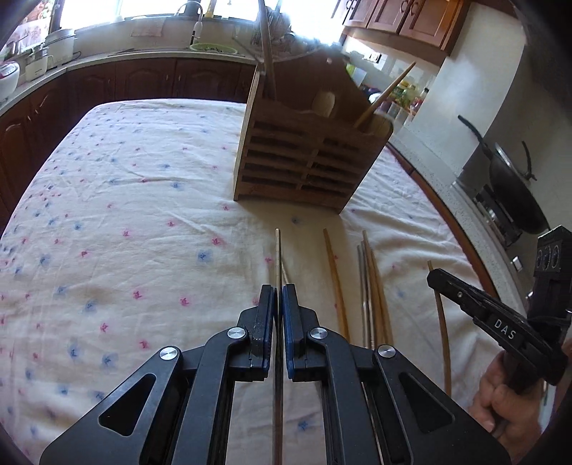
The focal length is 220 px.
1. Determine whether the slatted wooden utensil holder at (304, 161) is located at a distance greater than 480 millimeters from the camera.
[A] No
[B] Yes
A
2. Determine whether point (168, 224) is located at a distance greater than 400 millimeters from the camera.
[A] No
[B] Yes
A
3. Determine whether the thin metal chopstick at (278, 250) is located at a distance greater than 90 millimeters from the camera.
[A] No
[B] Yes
B
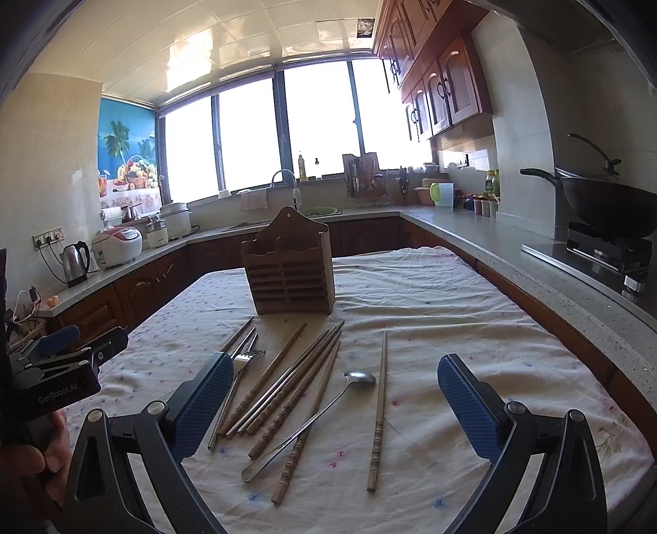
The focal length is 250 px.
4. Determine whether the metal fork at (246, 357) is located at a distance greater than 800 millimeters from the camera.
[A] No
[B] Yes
A
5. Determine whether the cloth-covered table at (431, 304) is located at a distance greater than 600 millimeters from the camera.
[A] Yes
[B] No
B
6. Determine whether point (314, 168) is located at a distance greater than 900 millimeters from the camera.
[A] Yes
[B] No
A
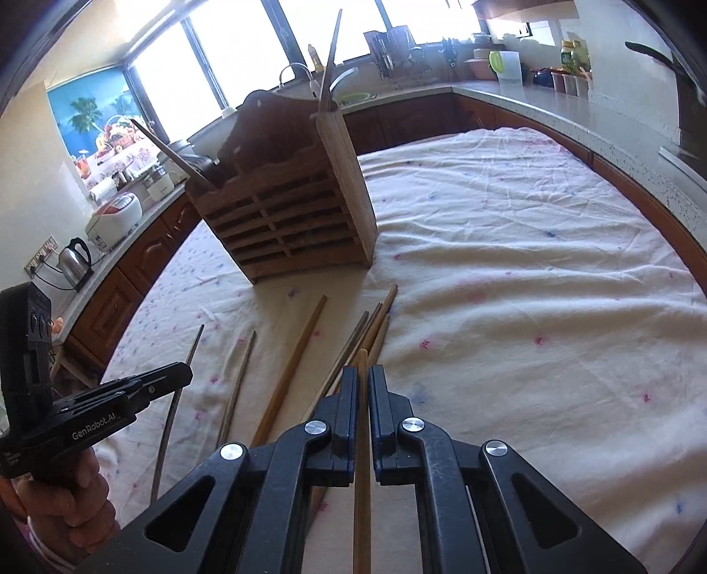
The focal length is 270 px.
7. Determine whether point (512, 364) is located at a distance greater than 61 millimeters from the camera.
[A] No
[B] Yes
B
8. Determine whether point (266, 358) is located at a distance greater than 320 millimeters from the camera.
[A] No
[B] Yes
A
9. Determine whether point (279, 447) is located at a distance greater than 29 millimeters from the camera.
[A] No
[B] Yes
B
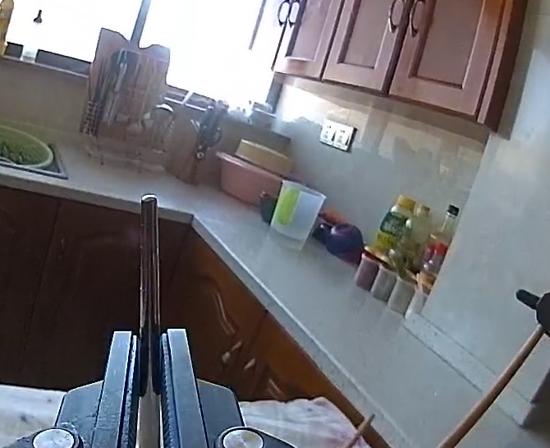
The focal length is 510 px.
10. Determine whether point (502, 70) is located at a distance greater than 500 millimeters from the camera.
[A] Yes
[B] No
A
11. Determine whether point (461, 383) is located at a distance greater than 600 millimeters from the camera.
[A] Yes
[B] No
A
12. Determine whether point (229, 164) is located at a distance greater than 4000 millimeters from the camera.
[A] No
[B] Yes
A
